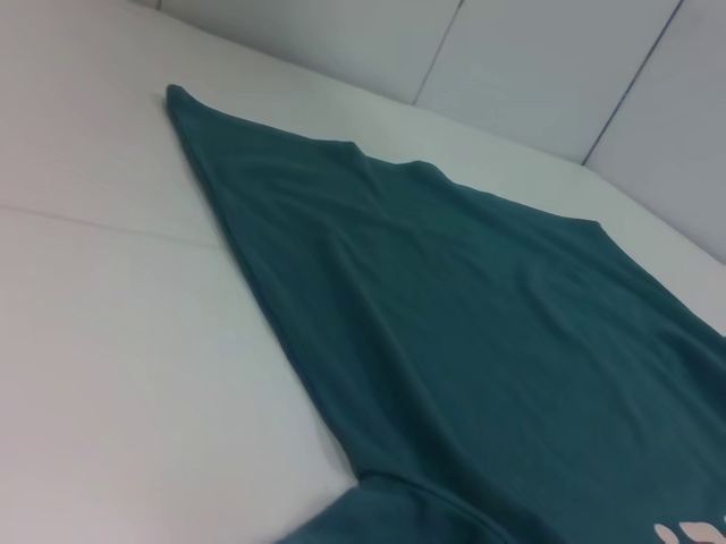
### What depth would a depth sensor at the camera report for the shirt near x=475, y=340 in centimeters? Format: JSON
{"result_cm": 43.3}

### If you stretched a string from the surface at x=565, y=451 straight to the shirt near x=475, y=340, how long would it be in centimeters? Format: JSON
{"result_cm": 9.4}

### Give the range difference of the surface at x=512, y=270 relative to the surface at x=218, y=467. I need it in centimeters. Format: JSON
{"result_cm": 32.2}

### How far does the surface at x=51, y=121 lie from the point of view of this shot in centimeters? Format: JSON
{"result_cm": 45.8}

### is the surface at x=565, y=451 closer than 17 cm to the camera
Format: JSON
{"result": false}

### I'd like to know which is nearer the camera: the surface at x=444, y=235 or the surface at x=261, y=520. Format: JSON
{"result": "surface at x=261, y=520"}

